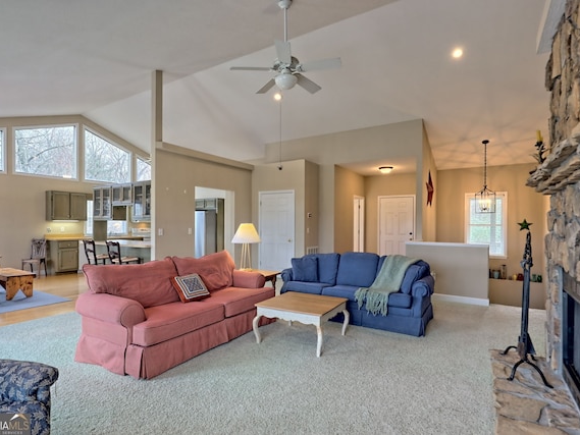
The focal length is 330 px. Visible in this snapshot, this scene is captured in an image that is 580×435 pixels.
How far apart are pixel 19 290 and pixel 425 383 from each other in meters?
6.65

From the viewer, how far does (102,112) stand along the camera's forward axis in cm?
798

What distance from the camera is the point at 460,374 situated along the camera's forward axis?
2.76 m

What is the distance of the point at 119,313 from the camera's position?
8.93ft

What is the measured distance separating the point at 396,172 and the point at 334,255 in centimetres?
452

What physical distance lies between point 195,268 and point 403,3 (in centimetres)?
392

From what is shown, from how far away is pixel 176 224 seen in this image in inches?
230

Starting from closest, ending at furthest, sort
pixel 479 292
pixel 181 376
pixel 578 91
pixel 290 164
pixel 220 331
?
pixel 578 91 → pixel 181 376 → pixel 220 331 → pixel 479 292 → pixel 290 164

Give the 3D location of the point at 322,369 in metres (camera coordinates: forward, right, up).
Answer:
(2.86, 0.29, -1.33)

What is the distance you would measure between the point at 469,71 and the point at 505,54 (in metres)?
0.48

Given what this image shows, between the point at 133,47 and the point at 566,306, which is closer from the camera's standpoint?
the point at 566,306

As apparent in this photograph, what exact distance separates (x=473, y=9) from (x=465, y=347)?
12.0 feet

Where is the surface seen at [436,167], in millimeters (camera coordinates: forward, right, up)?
(8341, 3751, 1274)

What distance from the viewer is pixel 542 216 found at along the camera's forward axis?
7183 mm

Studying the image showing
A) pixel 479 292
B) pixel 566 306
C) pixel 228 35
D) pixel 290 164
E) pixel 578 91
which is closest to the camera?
pixel 578 91

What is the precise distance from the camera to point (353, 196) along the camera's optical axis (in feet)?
27.1

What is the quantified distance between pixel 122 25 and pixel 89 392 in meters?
3.67

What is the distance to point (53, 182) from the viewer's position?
26.4ft

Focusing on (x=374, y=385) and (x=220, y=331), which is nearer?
(x=374, y=385)

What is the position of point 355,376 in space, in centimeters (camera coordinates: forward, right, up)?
(273, 55, -133)

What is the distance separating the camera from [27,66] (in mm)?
4381

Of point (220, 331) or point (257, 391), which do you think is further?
point (220, 331)

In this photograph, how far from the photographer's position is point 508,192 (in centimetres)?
770
